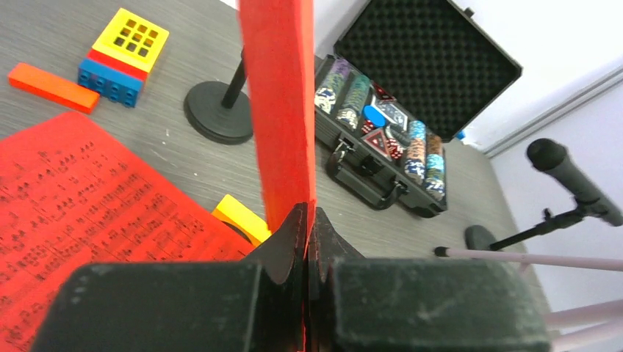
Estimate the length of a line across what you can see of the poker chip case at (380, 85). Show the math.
Physical size ≈ 34.1 cm
Edge pixels: (327, 56), (461, 130)
Apparent size = √((461 − 327)² + (130 − 56)²) = 153 px
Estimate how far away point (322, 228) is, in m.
0.113
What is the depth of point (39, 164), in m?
0.308
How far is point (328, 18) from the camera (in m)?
0.676
